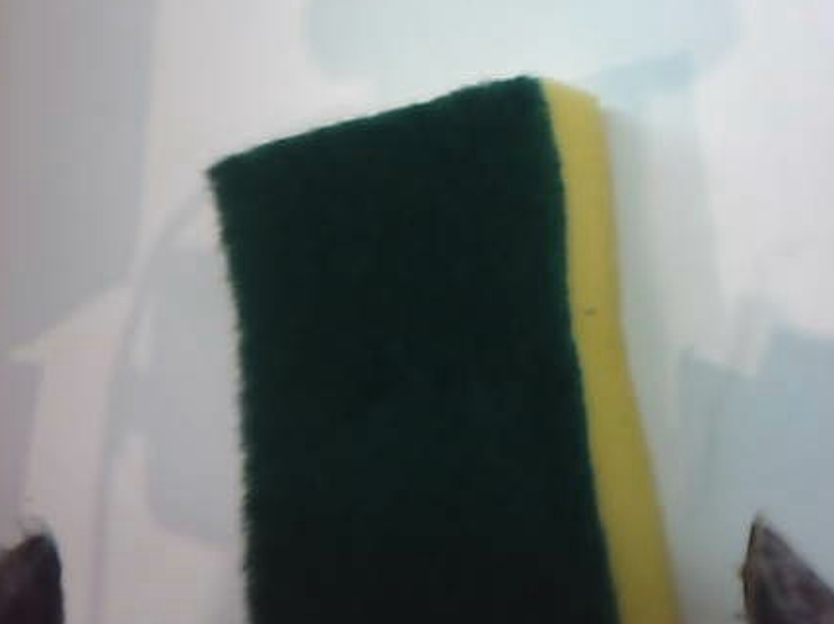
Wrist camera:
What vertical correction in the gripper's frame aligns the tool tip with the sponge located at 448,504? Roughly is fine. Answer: down: 0.04 m
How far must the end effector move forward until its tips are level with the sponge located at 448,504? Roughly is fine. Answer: 0.03 m
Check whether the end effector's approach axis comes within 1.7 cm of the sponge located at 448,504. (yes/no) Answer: no
